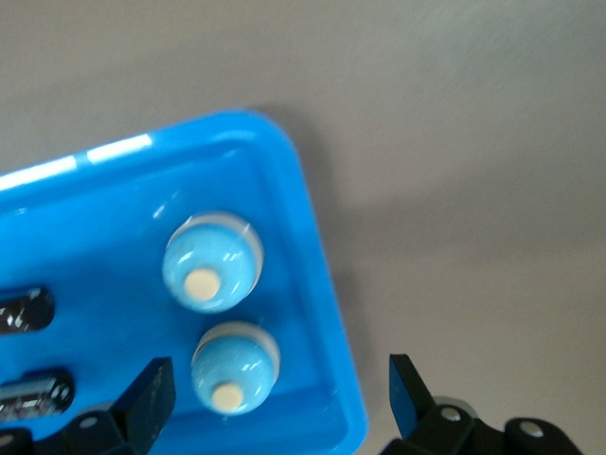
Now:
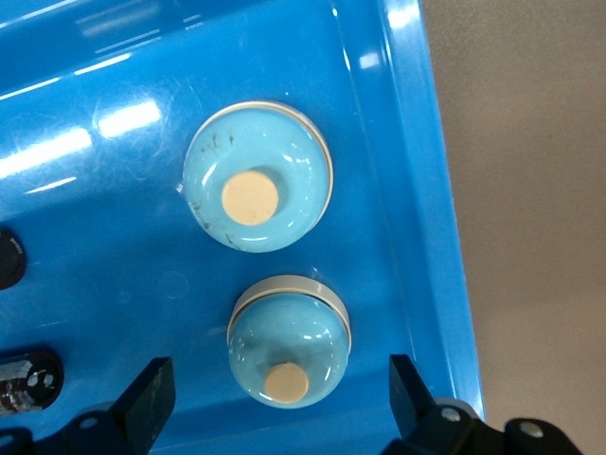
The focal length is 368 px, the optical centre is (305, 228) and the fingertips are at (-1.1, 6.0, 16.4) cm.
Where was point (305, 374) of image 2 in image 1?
[241, 391]
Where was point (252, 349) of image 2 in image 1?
[207, 373]
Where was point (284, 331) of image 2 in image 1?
[229, 361]
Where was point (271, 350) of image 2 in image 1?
[219, 374]
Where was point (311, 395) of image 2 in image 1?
[244, 405]
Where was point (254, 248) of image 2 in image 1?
[207, 311]
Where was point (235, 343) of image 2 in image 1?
[196, 368]
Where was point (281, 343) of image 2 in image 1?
[226, 369]
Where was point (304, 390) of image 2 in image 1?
[239, 401]
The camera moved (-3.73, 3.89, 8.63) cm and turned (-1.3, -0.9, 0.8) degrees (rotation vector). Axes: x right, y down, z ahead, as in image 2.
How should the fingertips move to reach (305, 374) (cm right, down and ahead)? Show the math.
Same point in image 1: (241, 391)
Lens distortion: small
With the camera's turn undone = (241, 391) rotated by (1.3, 0.9, -0.8) degrees = (250, 382)
Shift in x = 250 − 305 = -55 px
Pixels from centre = 250 − 305 = -55 px
Depth = (focal length × move right − pixels from centre × move ahead) / shift = (368 × (-3.73) − (-55) × 8.63) / (-55) = (-1372.64 − (-474.65)) / (-55) = -897.99 / (-55) = 16.3 cm
Right of the camera = (x − centre x) × depth / focal length = (305 − 305) × 16.3 / 368 = 0.0 cm
Down from the camera = (y − centre y) × depth / focal length = (374 − 228) × 16.3 / 368 = 6.5 cm
From the fingertips = (right, down, depth) − fingertips = (0.0, 6.5, 16.3) − (-1.1, 6.0, 16.4) = (1.1, 0.5, -0.1) cm
Between the fingers? yes
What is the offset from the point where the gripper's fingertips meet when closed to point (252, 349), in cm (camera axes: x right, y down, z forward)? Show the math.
Same point in image 1: (207, 373)
Lens distortion: small
With the camera's turn undone = (207, 373) rotated by (1.3, 0.9, -0.8) degrees = (216, 364)
Shift in x = 216 − 252 = -36 px
Pixels from centre = 216 − 305 = -89 px
Depth = (focal length × move right − pixels from centre × move ahead) / shift = (368 × (-3.73) − (-89) × 8.63) / (-36) = (-1372.64 − (-768.07)) / (-36) = -604.57 / (-36) = 16.8 cm
Right of the camera = (x − centre x) × depth / focal length = (252 − 305) × 16.8 / 368 = -2.4 cm
Down from the camera = (y − centre y) × depth / focal length = (349 − 228) × 16.8 / 368 = 5.5 cm
From the fingertips = (right, down, depth) − fingertips = (-2.4, 5.5, 16.8) − (-1.1, 6.0, 16.4) = (-1.3, -0.5, 0.4) cm
Between the fingers? yes
